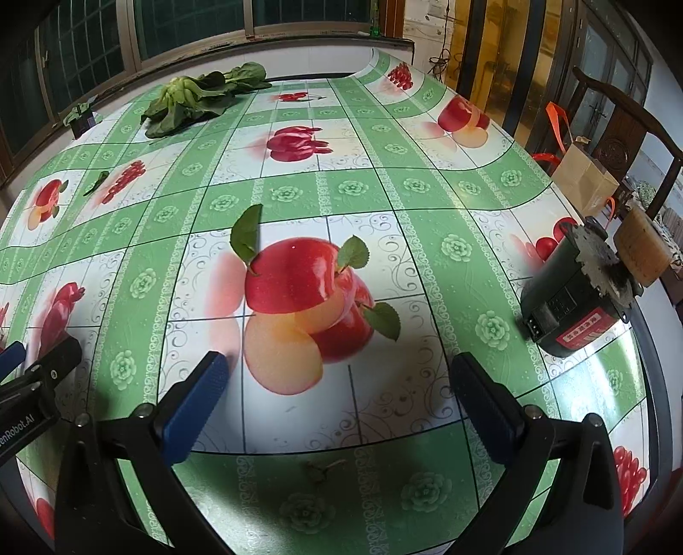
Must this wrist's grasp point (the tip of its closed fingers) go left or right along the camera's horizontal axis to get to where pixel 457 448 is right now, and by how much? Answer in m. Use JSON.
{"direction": "right", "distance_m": 0.050}

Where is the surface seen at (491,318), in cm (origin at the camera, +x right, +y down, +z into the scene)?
(8.2, 2.0, 12.5)

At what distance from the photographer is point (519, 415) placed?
0.058 metres

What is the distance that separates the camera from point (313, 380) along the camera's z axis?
10.8 centimetres

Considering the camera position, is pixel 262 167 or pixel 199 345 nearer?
pixel 199 345

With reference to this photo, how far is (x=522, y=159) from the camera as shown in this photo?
0.177 m

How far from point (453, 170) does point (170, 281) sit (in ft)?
0.802

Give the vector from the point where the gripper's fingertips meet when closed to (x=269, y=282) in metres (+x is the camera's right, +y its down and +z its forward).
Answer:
(-0.038, -0.036, 0.008)

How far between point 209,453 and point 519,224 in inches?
9.74

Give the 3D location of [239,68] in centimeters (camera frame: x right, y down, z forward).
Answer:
(-18.5, -39.6, 34.1)

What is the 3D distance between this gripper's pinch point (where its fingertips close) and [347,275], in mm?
41

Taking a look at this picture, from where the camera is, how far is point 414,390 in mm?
105

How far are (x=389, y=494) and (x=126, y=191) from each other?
1.079 ft

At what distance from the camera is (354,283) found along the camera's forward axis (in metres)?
0.137

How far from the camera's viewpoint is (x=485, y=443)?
0.218ft

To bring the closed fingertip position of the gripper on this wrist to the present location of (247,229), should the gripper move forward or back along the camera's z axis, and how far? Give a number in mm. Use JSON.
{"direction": "forward", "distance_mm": 30}

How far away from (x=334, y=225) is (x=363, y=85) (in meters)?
0.403

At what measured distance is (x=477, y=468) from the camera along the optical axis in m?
0.081

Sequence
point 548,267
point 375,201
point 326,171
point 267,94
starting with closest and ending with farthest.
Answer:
point 548,267 → point 375,201 → point 326,171 → point 267,94

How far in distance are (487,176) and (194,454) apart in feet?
0.955

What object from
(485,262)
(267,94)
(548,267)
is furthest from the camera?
(267,94)

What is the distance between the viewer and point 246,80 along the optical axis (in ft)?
1.160

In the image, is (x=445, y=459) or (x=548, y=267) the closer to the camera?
(x=445, y=459)

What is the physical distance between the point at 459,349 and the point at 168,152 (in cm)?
35.1

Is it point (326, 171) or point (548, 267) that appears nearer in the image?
point (548, 267)

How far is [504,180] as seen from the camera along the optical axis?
0.192 m

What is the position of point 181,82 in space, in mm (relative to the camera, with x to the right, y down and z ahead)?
(-239, -303, 257)
